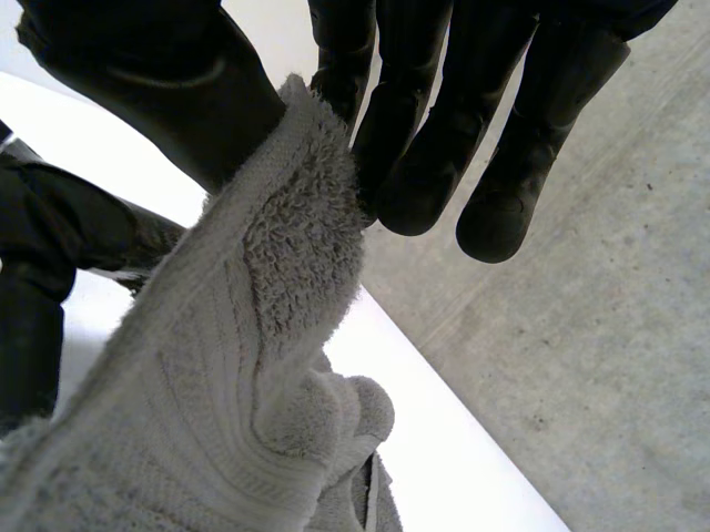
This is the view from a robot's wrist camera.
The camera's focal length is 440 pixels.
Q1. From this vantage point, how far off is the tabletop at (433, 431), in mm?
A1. Roughly 614 mm from the viewpoint.

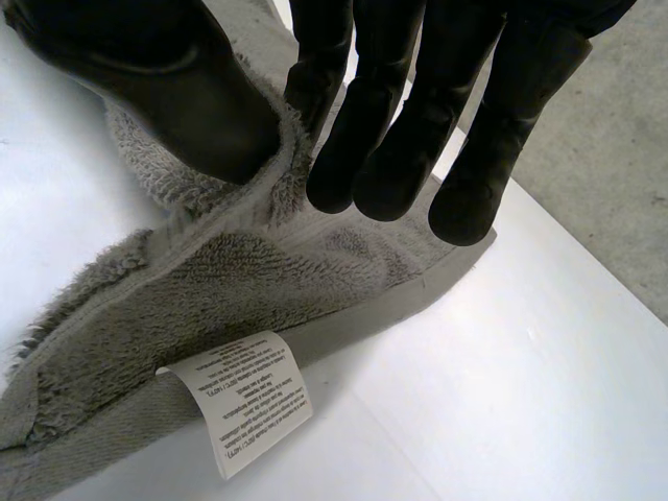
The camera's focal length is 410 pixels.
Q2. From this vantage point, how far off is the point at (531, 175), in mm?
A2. Roughly 614 mm from the viewpoint.

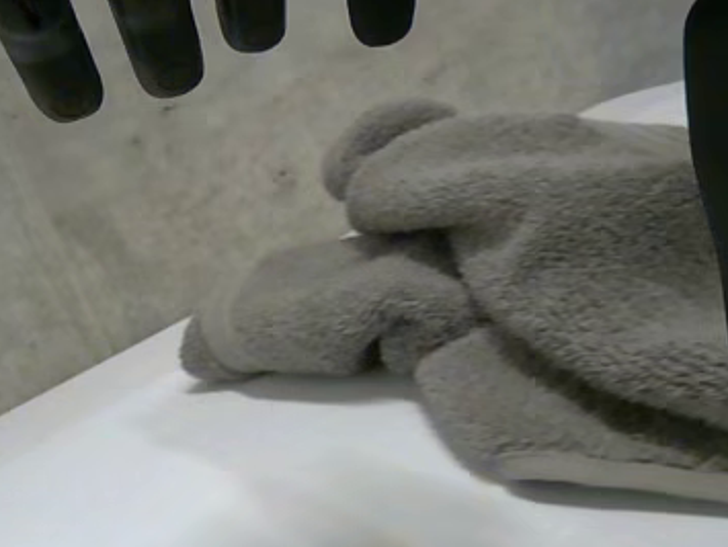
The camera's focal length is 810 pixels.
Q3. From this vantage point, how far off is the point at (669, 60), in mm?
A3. Roughly 1027 mm from the viewpoint.

